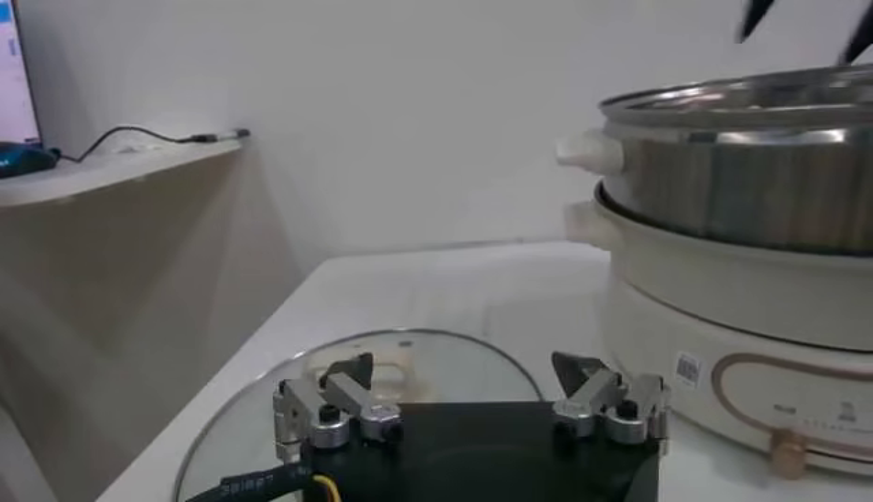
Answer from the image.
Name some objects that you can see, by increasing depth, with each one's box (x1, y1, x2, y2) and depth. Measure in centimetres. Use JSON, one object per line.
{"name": "stainless steel steamer pot", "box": [558, 65, 873, 255], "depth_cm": 22.6}
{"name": "white electric cooker", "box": [558, 67, 873, 479], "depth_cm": 25.1}
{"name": "glass pot lid", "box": [175, 329, 543, 502], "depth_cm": 34.3}
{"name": "white shelf", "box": [0, 141, 240, 207], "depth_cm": 44.7}
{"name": "dark blue computer mouse", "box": [0, 142, 59, 179], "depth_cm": 51.1}

